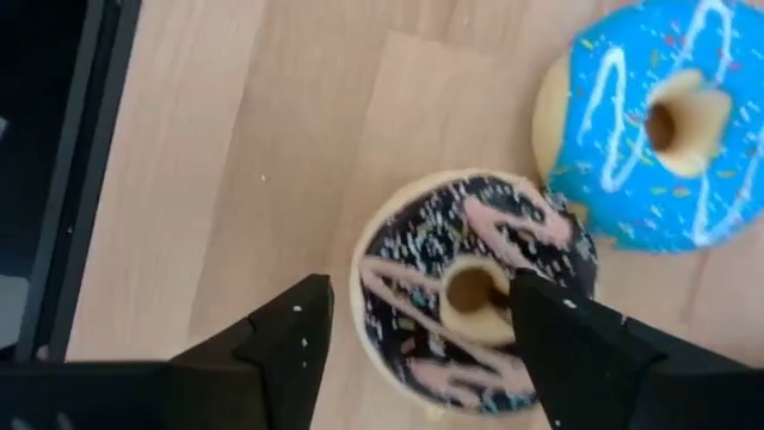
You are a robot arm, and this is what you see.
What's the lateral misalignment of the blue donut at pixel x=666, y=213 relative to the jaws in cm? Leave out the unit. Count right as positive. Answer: +7.7
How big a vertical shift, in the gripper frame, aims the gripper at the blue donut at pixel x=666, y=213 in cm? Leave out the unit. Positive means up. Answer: +1.5
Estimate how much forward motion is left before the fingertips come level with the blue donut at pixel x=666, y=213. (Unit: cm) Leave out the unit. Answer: 1.6
